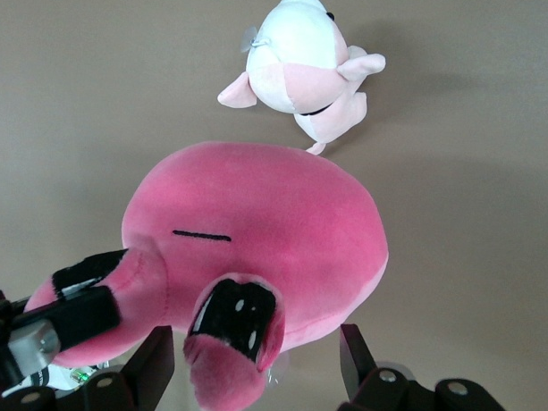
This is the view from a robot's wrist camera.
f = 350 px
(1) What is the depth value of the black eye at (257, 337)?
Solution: Approximately 16cm.
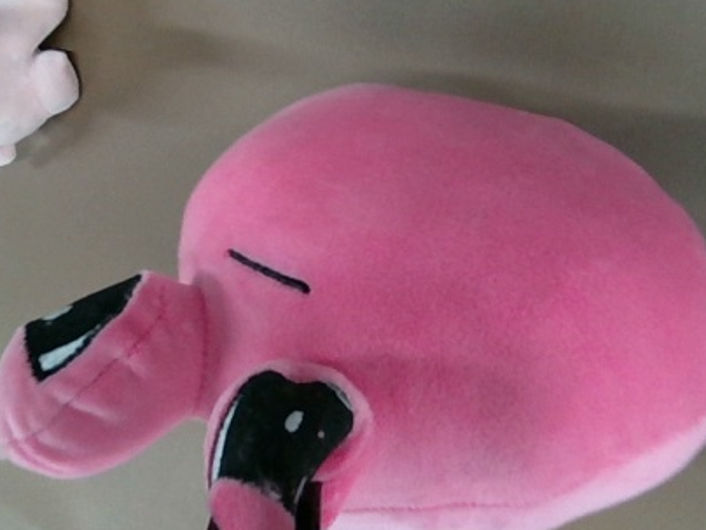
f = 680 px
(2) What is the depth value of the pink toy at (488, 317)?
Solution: Approximately 17cm.
